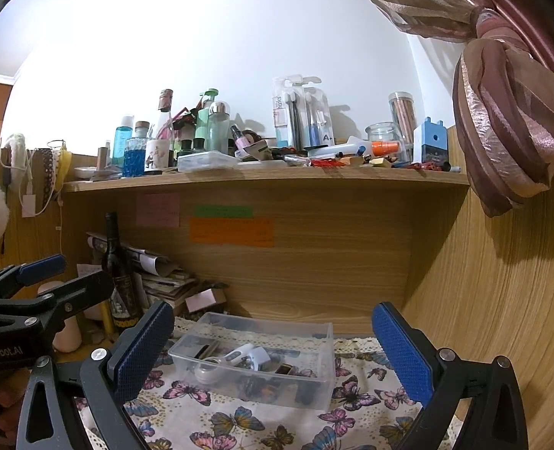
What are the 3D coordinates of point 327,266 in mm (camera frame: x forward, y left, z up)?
(503, -110, -89)

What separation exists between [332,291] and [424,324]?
221 mm

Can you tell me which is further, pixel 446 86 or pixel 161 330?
pixel 446 86

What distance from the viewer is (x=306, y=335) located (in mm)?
440

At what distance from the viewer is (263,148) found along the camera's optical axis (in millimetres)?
276

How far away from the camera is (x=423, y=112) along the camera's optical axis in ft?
1.45

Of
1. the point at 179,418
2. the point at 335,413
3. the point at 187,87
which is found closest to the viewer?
the point at 179,418

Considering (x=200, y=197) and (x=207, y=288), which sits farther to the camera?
(x=200, y=197)

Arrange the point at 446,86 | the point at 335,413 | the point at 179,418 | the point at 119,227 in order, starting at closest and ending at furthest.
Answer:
1. the point at 179,418
2. the point at 335,413
3. the point at 446,86
4. the point at 119,227

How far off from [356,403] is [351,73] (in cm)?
67.0

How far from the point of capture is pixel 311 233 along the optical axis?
50.1 centimetres

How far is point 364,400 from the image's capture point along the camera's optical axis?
276mm

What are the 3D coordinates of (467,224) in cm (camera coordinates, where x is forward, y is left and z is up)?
(25.3, -26.7, 0.6)

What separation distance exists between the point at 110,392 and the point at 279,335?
1.463 feet

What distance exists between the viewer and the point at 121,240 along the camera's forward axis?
1.917ft

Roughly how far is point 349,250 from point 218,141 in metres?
0.34

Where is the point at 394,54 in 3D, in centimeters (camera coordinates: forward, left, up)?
(43.4, -30.3, 44.3)

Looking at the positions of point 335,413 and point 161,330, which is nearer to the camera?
point 161,330

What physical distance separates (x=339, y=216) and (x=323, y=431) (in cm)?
40.2

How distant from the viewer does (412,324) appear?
40.1 centimetres

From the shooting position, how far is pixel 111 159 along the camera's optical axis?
428 millimetres

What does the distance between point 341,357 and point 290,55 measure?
0.69 meters

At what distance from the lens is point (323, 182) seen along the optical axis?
1.079 ft
